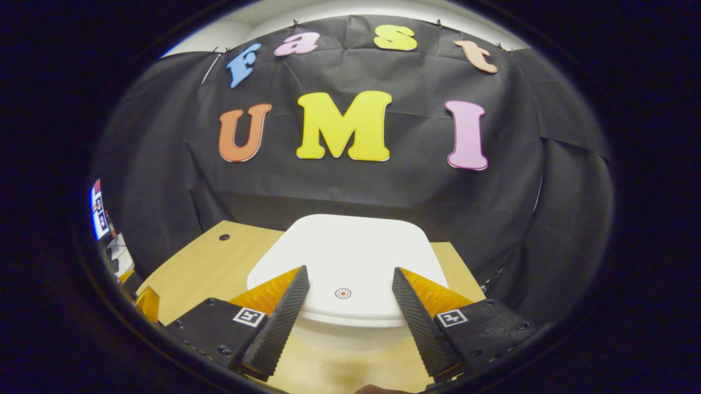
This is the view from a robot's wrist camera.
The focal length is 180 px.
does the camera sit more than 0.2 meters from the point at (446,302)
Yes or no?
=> No.
